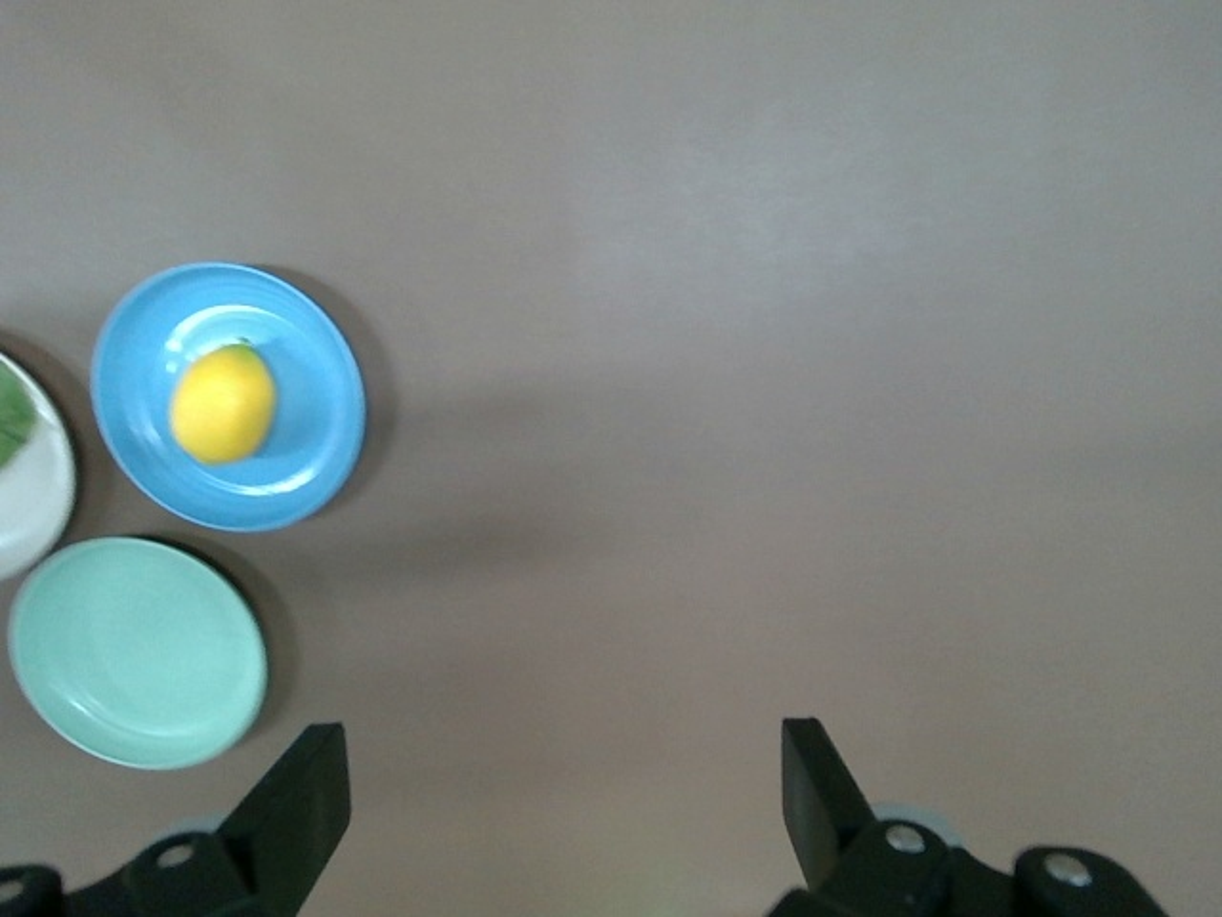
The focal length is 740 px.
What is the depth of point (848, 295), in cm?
53.6
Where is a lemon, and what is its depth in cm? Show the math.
Location: (222, 402)
Opposite edges: (182, 448), (265, 366)
Size in the image = √((265 - 182)² + (448 - 366)²) = 117 px
Real size ≈ 7.9 cm
Depth = focal length · real size / size in the image = 740 · 7.9 / 117 = 50.0 cm
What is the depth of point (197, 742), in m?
0.60
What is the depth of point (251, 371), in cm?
51.5
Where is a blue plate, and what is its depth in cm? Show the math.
Location: (289, 469)
Opposite edges: (119, 305), (339, 489)
Size in the image = √((339 - 119)² + (489 - 305)²) = 287 px
Real size ≈ 20.1 cm
Depth = focal length · real size / size in the image = 740 · 20.1 / 287 = 51.8 cm
